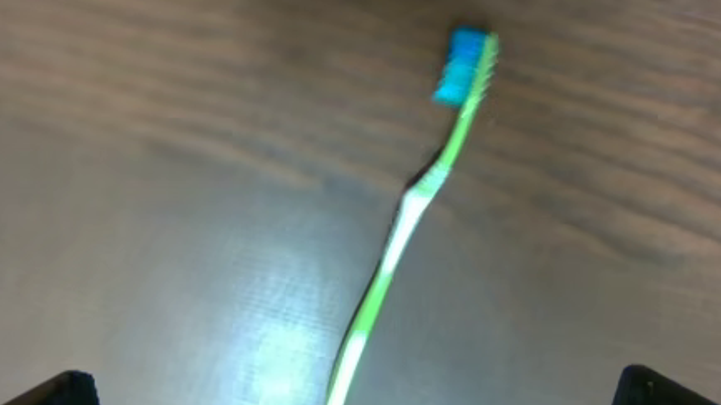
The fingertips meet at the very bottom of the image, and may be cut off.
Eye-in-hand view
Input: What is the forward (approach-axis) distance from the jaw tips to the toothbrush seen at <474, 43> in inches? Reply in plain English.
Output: Something like 6.1 inches.
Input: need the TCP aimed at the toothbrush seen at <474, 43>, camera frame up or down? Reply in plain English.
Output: The gripper should go up.
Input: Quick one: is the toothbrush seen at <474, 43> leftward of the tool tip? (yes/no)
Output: no
